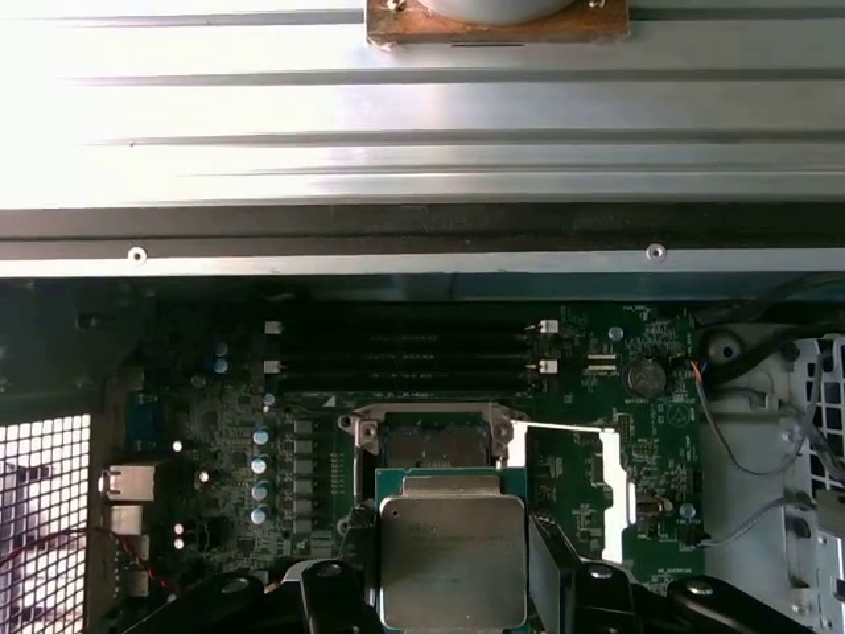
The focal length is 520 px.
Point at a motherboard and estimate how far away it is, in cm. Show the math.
Position in the image: (283, 402)
Endpoints: (127, 440), (698, 448)
Size in pixels = sqrt((698 - 127)**2 + (448 - 440)**2) = 571 px
True size ~ 30.3 cm
Depth = focal length * true size / size in pixels = 520 * 30.3 / 571 = 27.6 cm
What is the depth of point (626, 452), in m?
0.278
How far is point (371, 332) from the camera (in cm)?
28.4
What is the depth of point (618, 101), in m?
0.314
